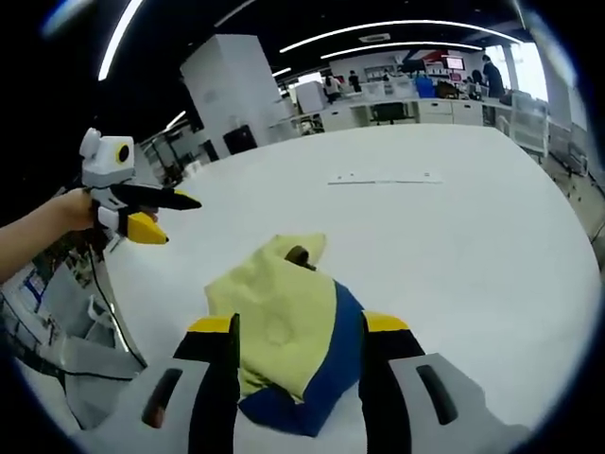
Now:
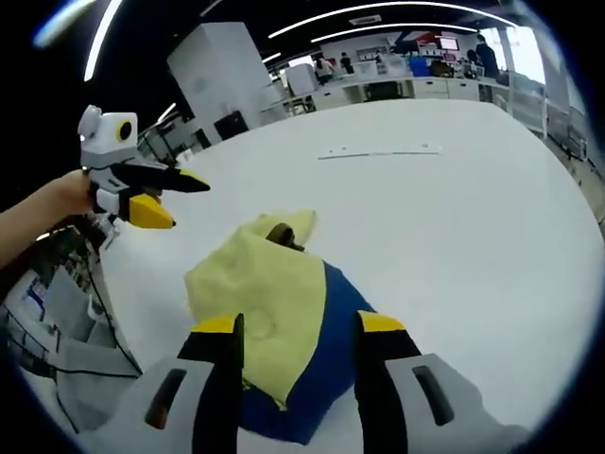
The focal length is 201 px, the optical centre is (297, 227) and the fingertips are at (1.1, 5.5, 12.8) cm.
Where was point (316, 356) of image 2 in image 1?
[328, 359]
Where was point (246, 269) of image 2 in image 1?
[267, 285]
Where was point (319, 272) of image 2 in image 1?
[330, 288]
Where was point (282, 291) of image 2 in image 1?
[298, 304]
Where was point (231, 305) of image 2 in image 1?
[253, 315]
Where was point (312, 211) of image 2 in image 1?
[322, 234]
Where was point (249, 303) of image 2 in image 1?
[270, 314]
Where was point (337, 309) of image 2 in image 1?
[345, 320]
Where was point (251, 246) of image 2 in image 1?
[272, 265]
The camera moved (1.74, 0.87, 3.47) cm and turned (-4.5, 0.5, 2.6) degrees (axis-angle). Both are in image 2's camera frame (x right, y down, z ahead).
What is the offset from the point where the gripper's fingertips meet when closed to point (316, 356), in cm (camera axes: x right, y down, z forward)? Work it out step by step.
Match in image 1: (328, 359)
Lens distortion: too large to triangulate
Depth by eye ≈ 13.1 cm
Right of the camera ≈ 1.4 cm
Down from the camera ≈ 10.0 cm
Offset = (right, down, depth) − fingertips = (1.4, 10.0, 13.1) − (1.1, 5.5, 12.8) = (0.3, 4.5, 0.3) cm
If I closed now, would that point be between the fingertips? no
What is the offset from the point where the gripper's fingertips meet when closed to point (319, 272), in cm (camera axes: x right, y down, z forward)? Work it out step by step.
Match in image 1: (330, 288)
Lens distortion: too large to triangulate
Depth by eye ≈ 18.4 cm
Right of the camera ≈ 2.0 cm
Down from the camera ≈ 4.3 cm
Offset = (right, down, depth) − fingertips = (2.0, 4.3, 18.4) − (1.1, 5.5, 12.8) = (0.9, -1.2, 5.6) cm
If I closed now, would that point be between the fingertips? no
